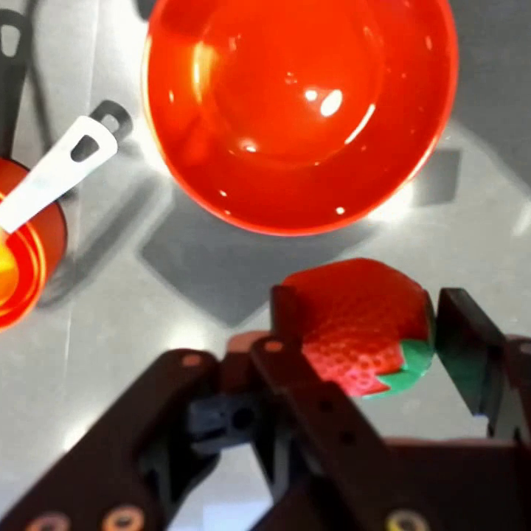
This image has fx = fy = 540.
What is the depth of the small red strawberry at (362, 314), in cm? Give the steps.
Real span ≈ 4.2 cm
Edges: (346, 260), (386, 393)
Span in pixels = √((386 − 346)² + (393 − 260)²) = 139 px
Depth = focal length × real span / span in pixels = 540 × 4.2 / 139 = 16.3 cm
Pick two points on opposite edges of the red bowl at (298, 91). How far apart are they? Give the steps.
Real span ≈ 13.5 cm
Edges: (147, 117), (447, 117)
Span in pixels = 447 − 147 = 300 px
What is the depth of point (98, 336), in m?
0.340
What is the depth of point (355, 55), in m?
0.277
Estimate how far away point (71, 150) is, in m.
0.235
